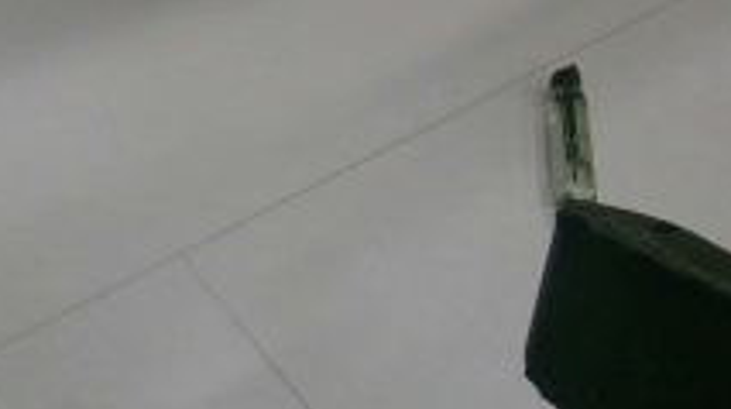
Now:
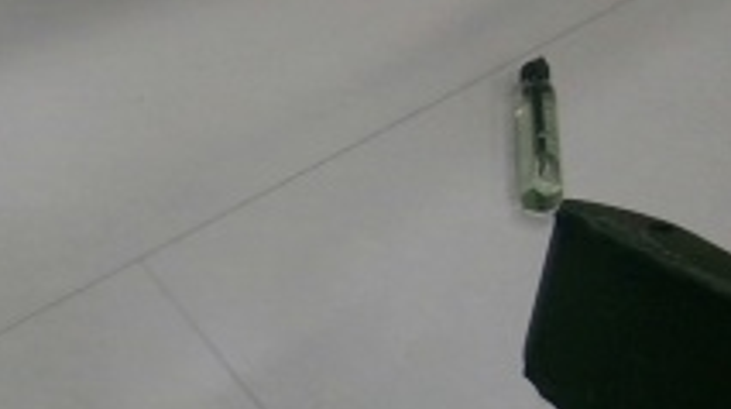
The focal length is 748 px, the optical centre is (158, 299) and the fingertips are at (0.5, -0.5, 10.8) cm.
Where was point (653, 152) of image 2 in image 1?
[683, 161]
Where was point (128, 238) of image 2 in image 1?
[168, 234]
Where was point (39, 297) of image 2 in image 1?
[81, 289]
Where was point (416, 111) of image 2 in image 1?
[449, 116]
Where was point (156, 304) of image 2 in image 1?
[197, 298]
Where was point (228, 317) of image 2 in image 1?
[268, 313]
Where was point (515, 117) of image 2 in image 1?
[548, 123]
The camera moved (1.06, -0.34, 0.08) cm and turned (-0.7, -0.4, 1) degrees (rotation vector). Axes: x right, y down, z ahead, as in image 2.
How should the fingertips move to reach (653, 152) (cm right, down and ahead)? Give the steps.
In image 1: (683, 161)
Lens distortion: small
Without the rotation = (683, 161) rotated by (0.7, 0.4, -1) degrees = (690, 142)
Parallax in x = 690 - 653 = 37 px
Pixels from centre = 690 - 158 = 532 px
Depth = (focal length * move right - pixels from centre * move ahead) / parallax = (748 * 1.06 - 532 * 0.08) / 37 = (792.88 - 42.56) / 37 = 750.32 / 37 = 20.3 cm
Right of the camera: about 13.6 cm
Down from the camera: about -4.0 cm
Offset = (right, down, depth) - fingertips = (13.6, -4.0, 20.3) - (0.5, -0.5, 10.8) = (13.1, -3.5, 9.5) cm
Would closing now pinch that exact spot? no
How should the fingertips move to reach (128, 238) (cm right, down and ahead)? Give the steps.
In image 1: (168, 234)
Lens distortion: small
Without the rotation = (168, 234) rotated by (0.7, 0.4, -1) degrees = (172, 225)
Parallax in x = 172 - 128 = 44 px
Pixels from centre = 172 - 158 = 14 px
Depth = (focal length * move right - pixels from centre * move ahead) / parallax = (748 * 1.06 - 14 * 0.08) / 44 = (792.88 - 1.12) / 44 = 791.76 / 44 = 18.0 cm
Right of the camera = (x - centre x) * depth / focal length = (128 - 158) * 18.0 / 748 = -0.7 cm
Down from the camera = (y - centre y) * depth / focal length = (238 - 299) * 18.0 / 748 = -1.5 cm
Offset = (right, down, depth) - fingertips = (-0.7, -1.5, 18.0) - (0.5, -0.5, 10.8) = (-1.2, -1.0, 7.2) cm
Would closing now pinch that exact spot? no
